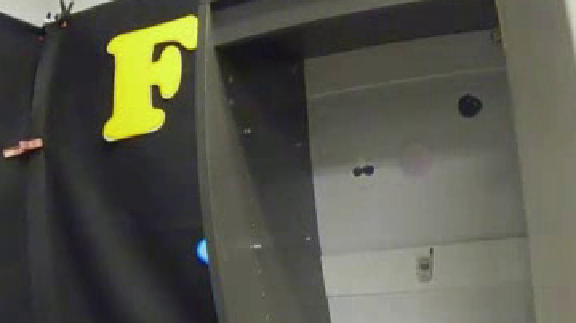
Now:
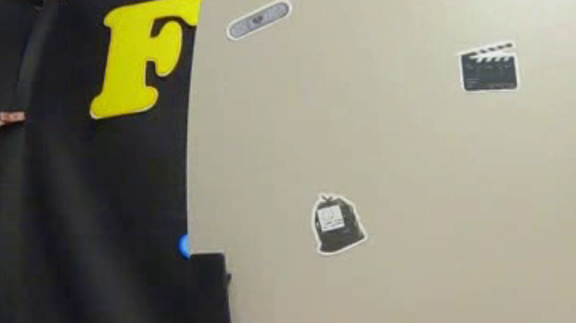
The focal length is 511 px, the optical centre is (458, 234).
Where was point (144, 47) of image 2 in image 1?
[147, 71]
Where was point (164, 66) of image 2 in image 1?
[167, 88]
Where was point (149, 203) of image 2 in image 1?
[166, 215]
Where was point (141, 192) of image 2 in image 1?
[158, 205]
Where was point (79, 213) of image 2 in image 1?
[103, 228]
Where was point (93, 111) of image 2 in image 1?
[106, 134]
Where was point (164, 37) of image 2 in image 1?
[164, 61]
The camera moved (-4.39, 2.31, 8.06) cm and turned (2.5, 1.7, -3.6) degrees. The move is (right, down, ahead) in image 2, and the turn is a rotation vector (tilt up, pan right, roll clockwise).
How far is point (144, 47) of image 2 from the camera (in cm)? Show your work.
Match in image 1: (147, 71)
Lens distortion: too large to triangulate
Depth ≈ 82.1 cm
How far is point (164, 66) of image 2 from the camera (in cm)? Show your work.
Match in image 1: (167, 88)
Lens distortion: too large to triangulate
Depth ≈ 82.3 cm
